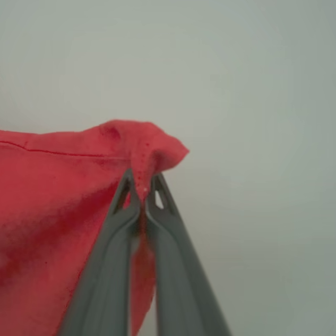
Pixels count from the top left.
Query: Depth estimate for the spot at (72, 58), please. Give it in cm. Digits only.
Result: 24.5
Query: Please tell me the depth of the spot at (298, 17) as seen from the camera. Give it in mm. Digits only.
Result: 279
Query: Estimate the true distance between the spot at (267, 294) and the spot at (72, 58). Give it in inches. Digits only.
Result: 12.8
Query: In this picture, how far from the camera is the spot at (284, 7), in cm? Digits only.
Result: 27.8
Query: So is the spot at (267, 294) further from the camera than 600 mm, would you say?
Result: no
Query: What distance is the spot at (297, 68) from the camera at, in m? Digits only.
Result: 0.258
